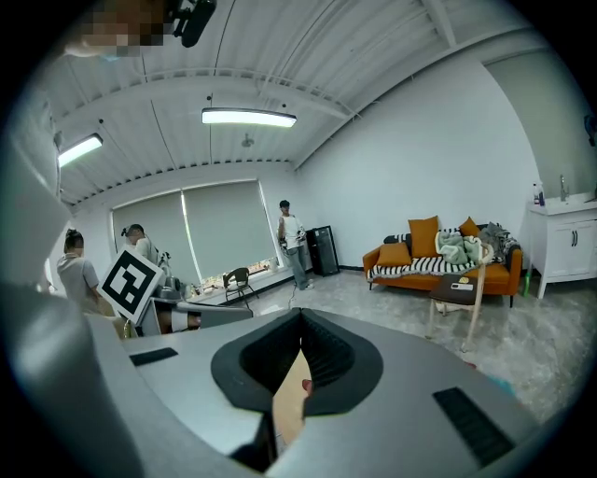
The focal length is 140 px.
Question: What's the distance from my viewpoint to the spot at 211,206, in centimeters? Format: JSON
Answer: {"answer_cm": 263}

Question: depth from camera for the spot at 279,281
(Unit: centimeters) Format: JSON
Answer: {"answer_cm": 308}

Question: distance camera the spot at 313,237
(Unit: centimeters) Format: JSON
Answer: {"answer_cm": 288}

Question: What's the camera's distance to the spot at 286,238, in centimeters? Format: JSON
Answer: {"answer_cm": 252}

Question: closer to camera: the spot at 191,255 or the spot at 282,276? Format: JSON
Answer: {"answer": "spot at 191,255"}

